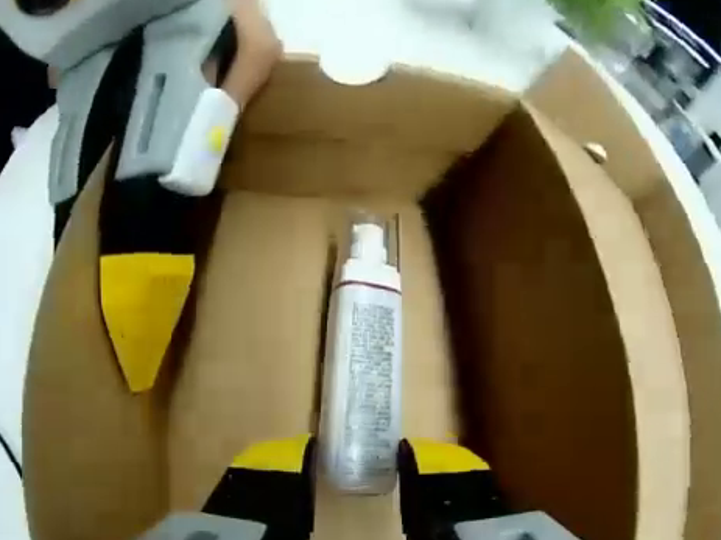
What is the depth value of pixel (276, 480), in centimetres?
7.3
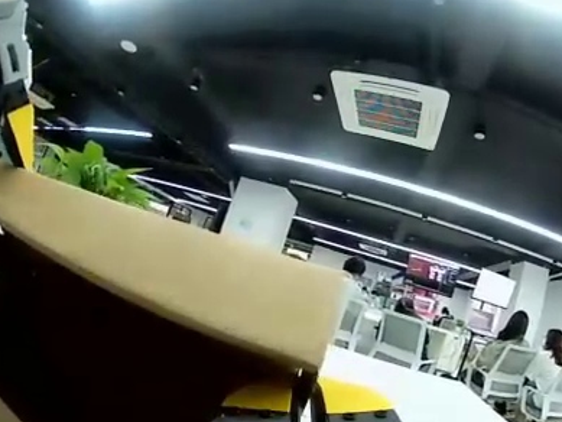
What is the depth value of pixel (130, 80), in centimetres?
324.8
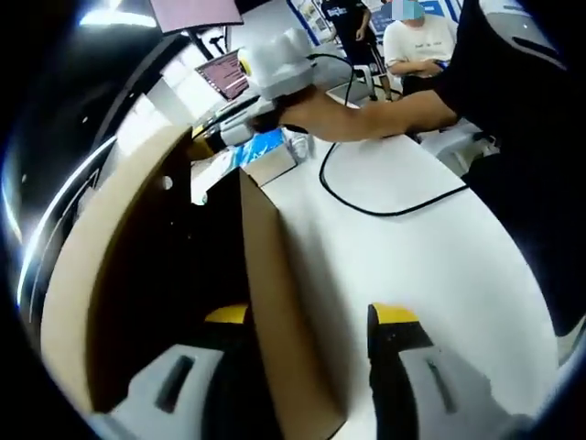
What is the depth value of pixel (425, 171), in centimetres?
20.3
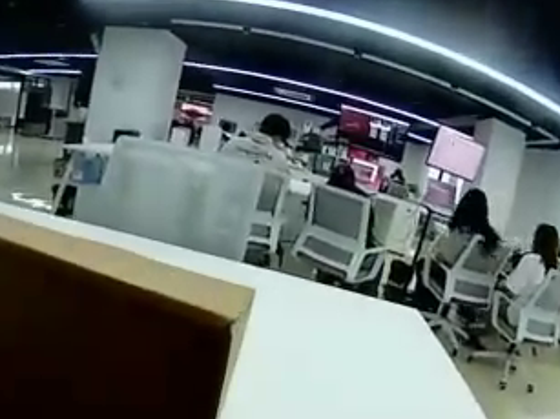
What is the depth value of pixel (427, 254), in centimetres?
296.9
